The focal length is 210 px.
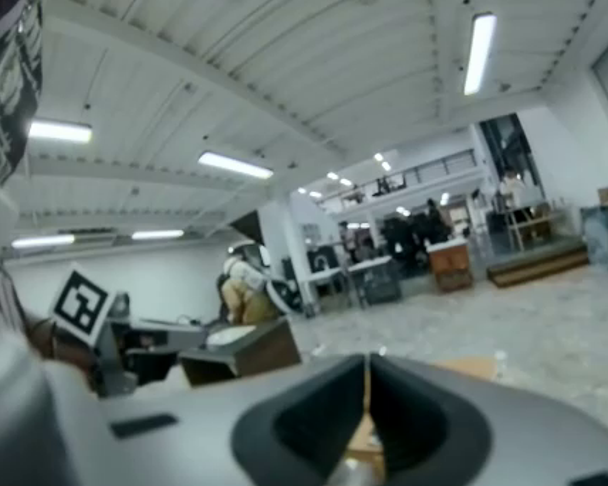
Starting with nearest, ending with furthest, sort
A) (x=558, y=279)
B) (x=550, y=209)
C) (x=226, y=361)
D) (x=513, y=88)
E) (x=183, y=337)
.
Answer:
(x=183, y=337) < (x=226, y=361) < (x=558, y=279) < (x=513, y=88) < (x=550, y=209)

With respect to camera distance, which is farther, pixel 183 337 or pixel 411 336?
pixel 411 336

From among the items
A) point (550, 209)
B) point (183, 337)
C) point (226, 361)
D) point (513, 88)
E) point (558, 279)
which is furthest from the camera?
point (550, 209)

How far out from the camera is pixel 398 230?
3.817 metres

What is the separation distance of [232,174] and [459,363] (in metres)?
4.115

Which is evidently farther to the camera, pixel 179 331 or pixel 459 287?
pixel 459 287

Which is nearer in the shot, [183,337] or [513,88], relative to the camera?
[183,337]

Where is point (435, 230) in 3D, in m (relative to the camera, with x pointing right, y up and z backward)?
(2.486, 0.256, -3.549)

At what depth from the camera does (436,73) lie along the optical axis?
186.1 cm

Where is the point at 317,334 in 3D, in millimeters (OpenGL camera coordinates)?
(156, -1363, -3048)

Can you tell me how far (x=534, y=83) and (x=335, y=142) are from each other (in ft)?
11.560

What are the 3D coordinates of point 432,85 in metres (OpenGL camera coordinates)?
(1.542, 2.138, -2.107)

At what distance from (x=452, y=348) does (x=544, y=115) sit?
14.100 ft

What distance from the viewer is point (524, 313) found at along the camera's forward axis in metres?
1.270

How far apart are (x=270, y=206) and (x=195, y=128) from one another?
2.956 meters

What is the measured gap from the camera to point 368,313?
127.40 inches

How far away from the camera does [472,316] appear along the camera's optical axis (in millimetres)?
1753

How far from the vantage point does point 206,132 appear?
2.528m

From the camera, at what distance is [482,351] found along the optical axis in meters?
1.161

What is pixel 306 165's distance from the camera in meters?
4.168

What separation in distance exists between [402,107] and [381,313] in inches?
124.11

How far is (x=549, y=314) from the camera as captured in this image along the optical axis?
102.6 centimetres

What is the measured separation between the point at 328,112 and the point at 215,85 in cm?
152.6
